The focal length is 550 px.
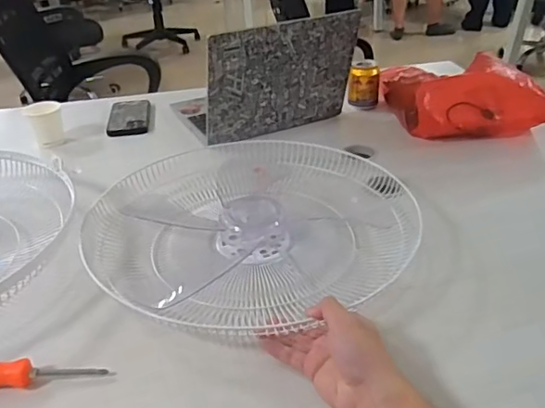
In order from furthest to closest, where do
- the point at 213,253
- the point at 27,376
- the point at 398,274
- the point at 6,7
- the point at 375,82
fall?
the point at 6,7 > the point at 375,82 > the point at 213,253 > the point at 398,274 > the point at 27,376

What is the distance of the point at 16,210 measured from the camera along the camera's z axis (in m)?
0.842

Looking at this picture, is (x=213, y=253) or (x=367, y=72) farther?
(x=367, y=72)

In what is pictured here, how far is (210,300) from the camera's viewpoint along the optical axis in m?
0.652

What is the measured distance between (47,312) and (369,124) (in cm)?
71.4

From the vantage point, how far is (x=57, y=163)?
33.08 inches

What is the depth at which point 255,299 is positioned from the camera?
66.0cm

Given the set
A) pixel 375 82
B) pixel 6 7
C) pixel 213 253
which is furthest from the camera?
pixel 6 7

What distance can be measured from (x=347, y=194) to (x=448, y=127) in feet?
0.909

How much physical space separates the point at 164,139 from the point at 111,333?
53.9 cm

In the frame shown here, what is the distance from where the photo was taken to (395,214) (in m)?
0.783

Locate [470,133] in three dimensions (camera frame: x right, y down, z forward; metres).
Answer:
(0.362, -0.128, 1.004)

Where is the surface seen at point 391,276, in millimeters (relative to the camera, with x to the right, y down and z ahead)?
(144, 88, 663)

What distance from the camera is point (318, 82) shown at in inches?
42.11

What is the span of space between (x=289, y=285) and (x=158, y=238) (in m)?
0.216

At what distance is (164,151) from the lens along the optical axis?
103.2 centimetres

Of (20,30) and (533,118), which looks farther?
(20,30)

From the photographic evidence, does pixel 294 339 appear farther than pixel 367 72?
No

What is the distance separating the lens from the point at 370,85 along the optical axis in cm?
115.8

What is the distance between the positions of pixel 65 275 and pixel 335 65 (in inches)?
25.02

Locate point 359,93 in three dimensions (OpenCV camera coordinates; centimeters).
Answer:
(18.5, -23.7, 117.2)

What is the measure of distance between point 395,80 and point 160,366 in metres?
0.796

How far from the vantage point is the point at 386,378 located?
48.2 cm
